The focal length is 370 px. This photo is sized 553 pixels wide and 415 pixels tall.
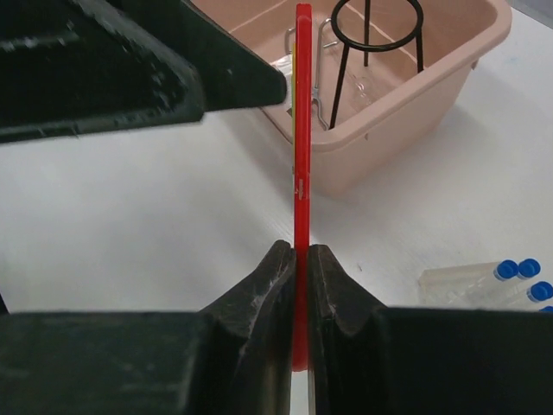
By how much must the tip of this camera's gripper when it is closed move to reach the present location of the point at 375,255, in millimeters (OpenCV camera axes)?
(88, 30, 214)

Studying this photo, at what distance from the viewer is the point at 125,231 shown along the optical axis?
424 mm

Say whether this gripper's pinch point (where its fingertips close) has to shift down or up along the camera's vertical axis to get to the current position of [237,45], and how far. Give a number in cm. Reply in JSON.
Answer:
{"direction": "up", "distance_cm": 9.1}

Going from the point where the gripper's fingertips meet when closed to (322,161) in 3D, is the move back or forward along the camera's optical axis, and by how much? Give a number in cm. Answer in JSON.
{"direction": "forward", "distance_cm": 14.6}

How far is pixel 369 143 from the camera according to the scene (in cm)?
30.9

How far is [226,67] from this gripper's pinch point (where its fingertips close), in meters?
0.09

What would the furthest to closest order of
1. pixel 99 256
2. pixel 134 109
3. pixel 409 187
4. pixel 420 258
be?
1. pixel 99 256
2. pixel 409 187
3. pixel 420 258
4. pixel 134 109

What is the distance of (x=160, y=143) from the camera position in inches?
18.37

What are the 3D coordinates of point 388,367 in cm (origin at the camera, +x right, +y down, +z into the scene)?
(1.0, 1.4, 3.2)

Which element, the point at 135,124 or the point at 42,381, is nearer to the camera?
the point at 42,381

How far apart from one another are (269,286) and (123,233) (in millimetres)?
367

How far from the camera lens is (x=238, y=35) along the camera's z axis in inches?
18.85

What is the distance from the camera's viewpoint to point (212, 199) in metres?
0.42

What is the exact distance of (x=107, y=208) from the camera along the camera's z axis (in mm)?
441

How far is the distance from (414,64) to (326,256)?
0.36 meters

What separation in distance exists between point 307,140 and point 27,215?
0.44 metres

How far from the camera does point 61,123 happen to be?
10.4 centimetres

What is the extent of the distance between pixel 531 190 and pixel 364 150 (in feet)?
0.64

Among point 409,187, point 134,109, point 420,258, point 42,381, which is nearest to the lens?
point 42,381

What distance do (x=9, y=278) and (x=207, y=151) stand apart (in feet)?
0.83

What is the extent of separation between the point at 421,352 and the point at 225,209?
1.277ft

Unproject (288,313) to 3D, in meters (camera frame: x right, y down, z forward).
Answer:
(0.004, 0.031, 0.110)

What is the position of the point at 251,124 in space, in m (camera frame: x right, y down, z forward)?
(-0.030, -0.101, 0.455)

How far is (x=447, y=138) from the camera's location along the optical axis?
401 mm

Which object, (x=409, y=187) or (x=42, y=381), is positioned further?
(x=409, y=187)

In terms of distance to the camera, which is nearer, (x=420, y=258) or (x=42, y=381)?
(x=42, y=381)

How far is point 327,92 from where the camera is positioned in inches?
17.79
